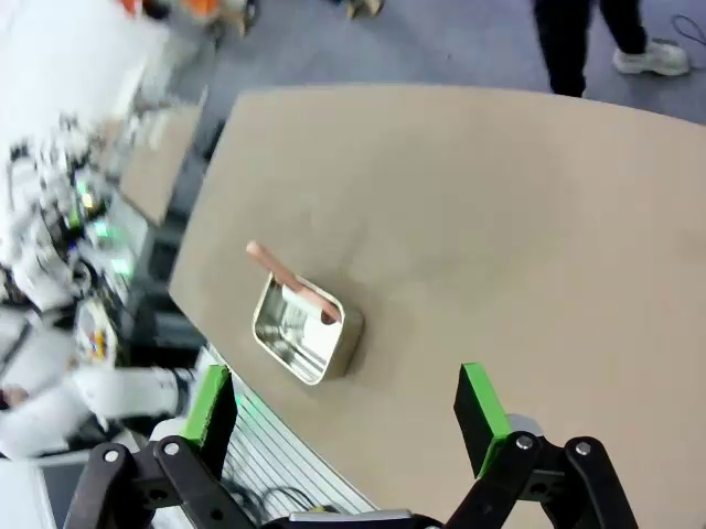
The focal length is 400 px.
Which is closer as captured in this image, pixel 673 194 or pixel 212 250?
pixel 673 194

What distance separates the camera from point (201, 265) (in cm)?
93.1

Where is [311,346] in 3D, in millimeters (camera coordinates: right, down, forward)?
(-67, 118, 624)

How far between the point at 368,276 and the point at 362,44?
200.8 cm

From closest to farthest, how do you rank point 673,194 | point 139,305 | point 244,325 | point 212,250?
1. point 673,194
2. point 244,325
3. point 212,250
4. point 139,305

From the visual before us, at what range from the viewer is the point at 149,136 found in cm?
208.8

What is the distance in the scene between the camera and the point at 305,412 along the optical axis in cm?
60.9

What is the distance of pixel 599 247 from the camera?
0.371m

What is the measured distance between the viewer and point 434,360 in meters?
0.481

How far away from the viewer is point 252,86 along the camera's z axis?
2.881m

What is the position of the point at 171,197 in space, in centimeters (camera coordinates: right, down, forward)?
(-86.7, -35.4, 174.8)

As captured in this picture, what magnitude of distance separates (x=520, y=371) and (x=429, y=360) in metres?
0.118

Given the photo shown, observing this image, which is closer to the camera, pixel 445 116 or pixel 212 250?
pixel 445 116

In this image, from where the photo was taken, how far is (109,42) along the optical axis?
9.834 ft

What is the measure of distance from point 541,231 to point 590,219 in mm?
60

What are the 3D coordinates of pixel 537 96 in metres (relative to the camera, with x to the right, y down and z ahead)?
(0.235, -0.225, 0.442)

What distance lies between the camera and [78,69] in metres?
2.903

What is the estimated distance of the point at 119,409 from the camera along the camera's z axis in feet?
2.492

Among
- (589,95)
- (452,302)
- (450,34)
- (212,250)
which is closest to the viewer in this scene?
(452,302)

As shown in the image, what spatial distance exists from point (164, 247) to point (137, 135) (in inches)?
38.72

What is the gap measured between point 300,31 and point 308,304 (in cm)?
275.9

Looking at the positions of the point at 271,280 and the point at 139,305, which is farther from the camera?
the point at 139,305

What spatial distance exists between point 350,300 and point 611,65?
134.7 cm
